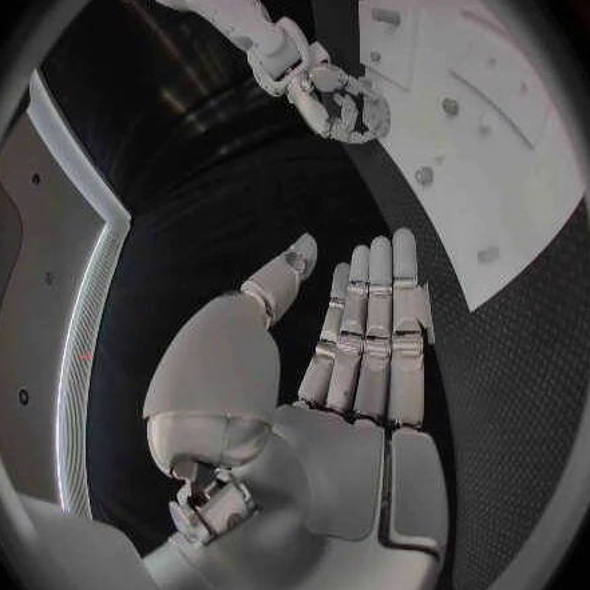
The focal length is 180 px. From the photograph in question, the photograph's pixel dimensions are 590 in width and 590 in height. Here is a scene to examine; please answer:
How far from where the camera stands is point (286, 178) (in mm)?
975

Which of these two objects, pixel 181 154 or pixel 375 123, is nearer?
pixel 375 123

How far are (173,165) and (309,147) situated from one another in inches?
40.22

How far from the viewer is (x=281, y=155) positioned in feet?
3.580

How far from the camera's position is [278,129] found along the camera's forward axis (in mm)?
1119

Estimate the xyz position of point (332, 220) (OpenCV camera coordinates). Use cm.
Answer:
(17.1, -27.3, 79.9)

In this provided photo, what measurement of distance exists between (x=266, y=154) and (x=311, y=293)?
93.7 centimetres

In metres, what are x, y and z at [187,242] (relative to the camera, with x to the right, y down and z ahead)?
(-0.614, -0.246, 0.931)

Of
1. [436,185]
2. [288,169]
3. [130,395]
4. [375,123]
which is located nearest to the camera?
[436,185]

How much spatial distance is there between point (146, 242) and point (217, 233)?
689 mm

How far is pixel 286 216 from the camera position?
0.855m

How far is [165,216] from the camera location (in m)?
1.123

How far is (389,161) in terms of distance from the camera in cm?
29.7

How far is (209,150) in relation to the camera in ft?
3.614

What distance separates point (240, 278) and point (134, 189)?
4.303 feet

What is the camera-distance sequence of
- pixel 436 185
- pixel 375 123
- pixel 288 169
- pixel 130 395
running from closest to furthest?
pixel 436 185, pixel 375 123, pixel 130 395, pixel 288 169

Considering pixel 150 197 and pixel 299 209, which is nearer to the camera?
pixel 299 209

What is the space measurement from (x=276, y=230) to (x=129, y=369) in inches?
37.67

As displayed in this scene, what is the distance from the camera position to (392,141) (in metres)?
0.261

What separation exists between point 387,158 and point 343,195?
574 mm

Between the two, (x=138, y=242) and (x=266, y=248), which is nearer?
(x=266, y=248)

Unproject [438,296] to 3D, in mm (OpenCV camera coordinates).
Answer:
(235, 0, 247)

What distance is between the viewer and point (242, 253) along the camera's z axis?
2.663ft
